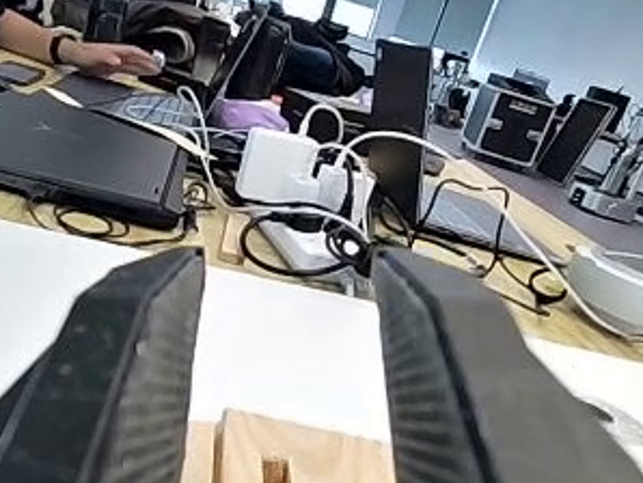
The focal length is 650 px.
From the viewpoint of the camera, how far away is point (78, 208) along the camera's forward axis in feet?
1.914

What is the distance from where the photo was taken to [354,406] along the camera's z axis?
40.9 centimetres

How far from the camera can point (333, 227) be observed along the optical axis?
63.4cm

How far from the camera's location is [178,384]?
82 millimetres

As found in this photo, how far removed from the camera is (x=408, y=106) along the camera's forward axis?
3.125 ft

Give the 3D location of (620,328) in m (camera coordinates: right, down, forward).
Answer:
(0.325, 0.095, 0.728)

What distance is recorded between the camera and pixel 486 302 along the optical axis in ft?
0.254

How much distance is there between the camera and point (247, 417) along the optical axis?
1.057ft

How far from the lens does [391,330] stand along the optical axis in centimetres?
9.0

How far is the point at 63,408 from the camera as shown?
0.198 feet
